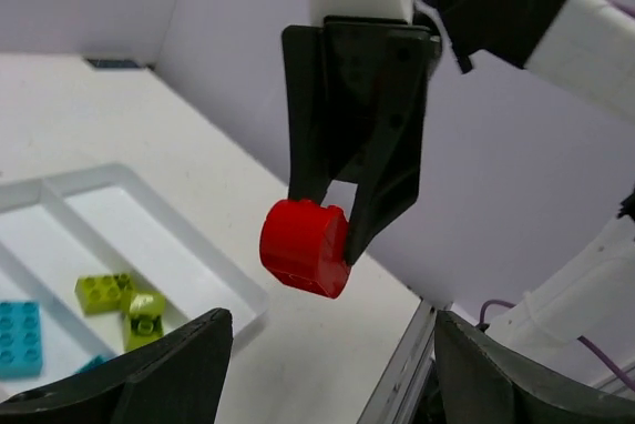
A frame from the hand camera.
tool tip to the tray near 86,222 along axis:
242 millimetres
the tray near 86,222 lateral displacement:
Left 268 millimetres
